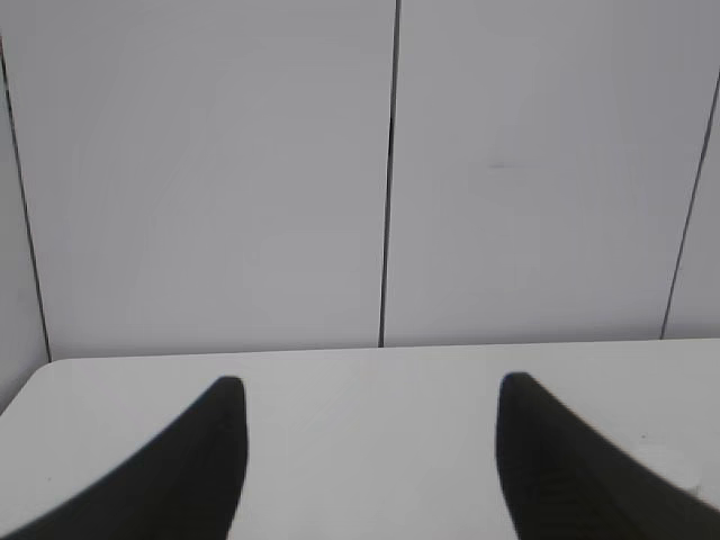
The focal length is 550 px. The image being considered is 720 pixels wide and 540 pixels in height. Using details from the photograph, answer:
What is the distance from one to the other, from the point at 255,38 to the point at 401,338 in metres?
0.366

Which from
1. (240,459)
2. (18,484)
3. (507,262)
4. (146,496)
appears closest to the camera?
(146,496)

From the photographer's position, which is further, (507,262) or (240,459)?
(507,262)

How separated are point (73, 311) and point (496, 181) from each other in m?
0.487

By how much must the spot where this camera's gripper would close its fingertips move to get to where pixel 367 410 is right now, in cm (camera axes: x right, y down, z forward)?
(0.1, 11.9, 41.6)

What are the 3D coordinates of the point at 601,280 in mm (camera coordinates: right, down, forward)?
(281, 31, 656)

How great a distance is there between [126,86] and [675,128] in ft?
1.856

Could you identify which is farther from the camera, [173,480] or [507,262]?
[507,262]

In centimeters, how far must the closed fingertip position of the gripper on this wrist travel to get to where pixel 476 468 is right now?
38.9

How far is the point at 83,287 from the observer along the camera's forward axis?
0.609 meters

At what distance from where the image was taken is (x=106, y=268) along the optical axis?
60.3 centimetres

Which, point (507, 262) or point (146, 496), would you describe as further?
point (507, 262)

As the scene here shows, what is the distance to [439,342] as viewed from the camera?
671mm

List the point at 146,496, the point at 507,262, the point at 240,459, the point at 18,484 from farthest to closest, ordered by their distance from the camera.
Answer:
the point at 507,262 → the point at 18,484 → the point at 240,459 → the point at 146,496

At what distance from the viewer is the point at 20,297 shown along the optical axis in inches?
22.95

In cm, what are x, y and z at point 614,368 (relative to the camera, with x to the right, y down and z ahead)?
(28.0, 12.7, 62.1)

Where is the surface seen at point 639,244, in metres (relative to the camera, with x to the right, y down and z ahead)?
(0.318, -0.011, 0.642)

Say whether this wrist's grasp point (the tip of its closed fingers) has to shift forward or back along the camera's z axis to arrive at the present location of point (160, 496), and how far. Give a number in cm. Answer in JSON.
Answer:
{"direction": "back", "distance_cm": 4.4}

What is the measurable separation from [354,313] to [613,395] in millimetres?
287

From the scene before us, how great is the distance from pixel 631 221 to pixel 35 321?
26.45 inches

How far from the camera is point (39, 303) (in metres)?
0.614

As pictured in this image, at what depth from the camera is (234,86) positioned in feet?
1.785

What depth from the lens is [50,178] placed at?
56.5cm

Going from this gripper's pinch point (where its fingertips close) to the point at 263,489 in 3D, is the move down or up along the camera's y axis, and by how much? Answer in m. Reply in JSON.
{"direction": "down", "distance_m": 0.155}

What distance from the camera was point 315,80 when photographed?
547 millimetres

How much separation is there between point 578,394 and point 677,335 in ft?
0.707

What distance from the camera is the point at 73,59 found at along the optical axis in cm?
52.5
